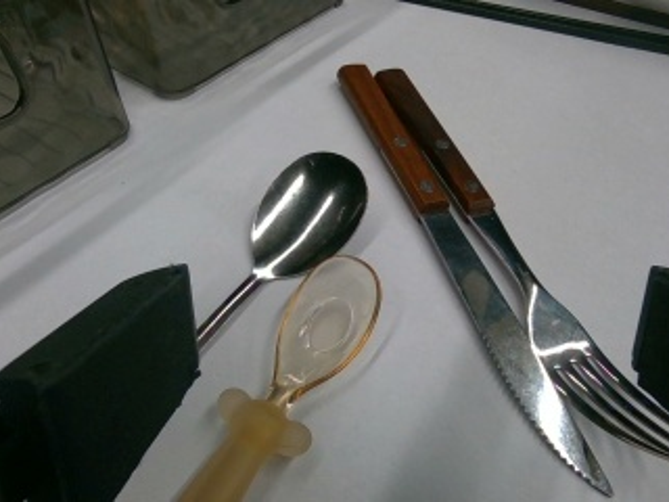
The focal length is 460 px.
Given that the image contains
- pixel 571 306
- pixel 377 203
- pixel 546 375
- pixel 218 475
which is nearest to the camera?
pixel 218 475

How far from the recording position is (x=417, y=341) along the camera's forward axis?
14.9 cm

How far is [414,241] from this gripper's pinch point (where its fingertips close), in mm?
65

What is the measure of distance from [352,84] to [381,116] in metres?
0.03

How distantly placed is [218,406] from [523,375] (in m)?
0.09

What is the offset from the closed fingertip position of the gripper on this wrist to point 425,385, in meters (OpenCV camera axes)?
(0.009, 0.035, 0.028)

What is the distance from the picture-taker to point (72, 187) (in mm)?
181

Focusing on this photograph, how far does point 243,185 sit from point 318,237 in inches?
1.80

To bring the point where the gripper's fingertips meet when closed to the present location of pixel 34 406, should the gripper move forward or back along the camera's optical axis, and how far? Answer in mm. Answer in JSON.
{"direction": "back", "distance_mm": 59}

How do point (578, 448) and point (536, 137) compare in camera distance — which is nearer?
point (578, 448)

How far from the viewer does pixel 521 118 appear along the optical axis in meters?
0.23

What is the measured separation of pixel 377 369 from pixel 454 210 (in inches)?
3.02

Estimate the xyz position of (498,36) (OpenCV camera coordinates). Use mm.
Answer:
(106, -138, 282)

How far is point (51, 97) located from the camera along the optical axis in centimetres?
16.2

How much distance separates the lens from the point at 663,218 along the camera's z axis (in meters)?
0.19

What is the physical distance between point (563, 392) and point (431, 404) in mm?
42

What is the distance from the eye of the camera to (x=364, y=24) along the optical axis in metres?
0.28

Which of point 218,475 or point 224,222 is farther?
point 224,222

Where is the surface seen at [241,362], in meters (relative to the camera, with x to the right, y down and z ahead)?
(-0.028, 0.034, 0.142)

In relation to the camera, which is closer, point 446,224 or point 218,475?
point 218,475

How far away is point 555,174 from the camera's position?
205mm

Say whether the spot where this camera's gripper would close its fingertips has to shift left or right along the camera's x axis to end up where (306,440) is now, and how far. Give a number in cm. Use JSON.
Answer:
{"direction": "left", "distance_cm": 2.7}

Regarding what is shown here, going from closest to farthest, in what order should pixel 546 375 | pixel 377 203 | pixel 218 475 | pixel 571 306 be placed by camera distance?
pixel 218 475, pixel 546 375, pixel 571 306, pixel 377 203

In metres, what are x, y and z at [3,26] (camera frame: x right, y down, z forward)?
(-0.096, -0.066, 0.141)

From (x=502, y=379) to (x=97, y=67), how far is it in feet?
0.59

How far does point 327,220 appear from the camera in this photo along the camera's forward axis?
0.16 m

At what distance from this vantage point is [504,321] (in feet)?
0.49
